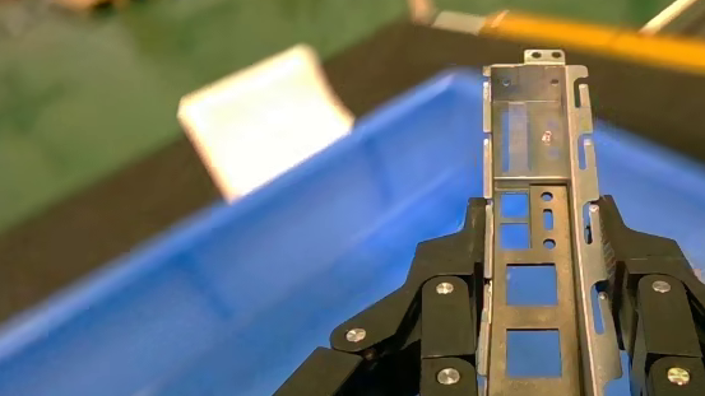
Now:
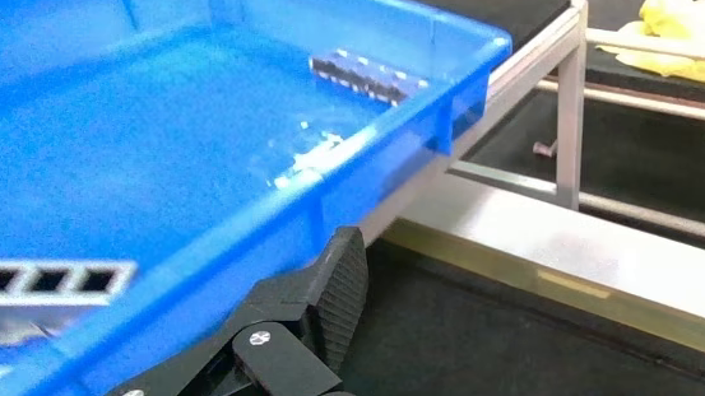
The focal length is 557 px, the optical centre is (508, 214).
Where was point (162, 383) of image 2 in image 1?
on the gripper
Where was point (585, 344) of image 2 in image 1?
out of view
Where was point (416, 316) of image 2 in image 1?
out of view
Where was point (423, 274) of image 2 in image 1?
out of view
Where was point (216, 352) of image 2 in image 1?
on the gripper
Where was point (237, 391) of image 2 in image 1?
on the gripper
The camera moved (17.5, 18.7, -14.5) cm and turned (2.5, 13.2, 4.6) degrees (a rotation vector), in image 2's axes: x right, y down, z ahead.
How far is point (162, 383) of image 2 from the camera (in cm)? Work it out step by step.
In image 1: it moves with the camera, so can't triangulate
Estimated depth ≈ 9.7 cm
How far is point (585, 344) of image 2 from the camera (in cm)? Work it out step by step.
In image 1: out of view, so can't triangulate
Estimated depth ≈ 48.1 cm
